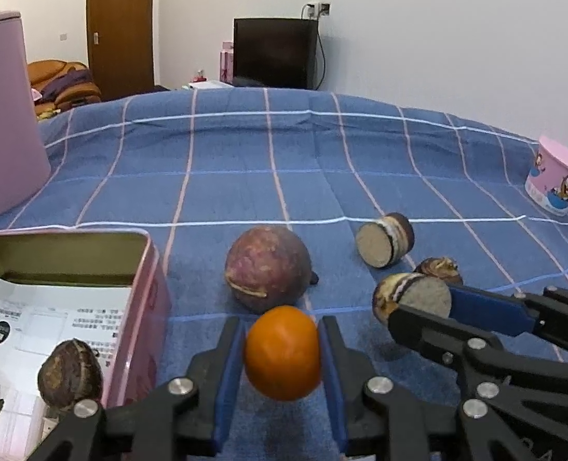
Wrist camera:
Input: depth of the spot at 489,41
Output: Estimated at 81.4 centimetres.
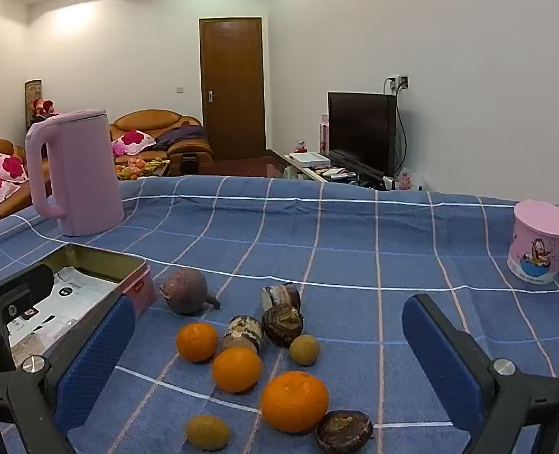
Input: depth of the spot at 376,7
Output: Estimated at 160.3 centimetres.
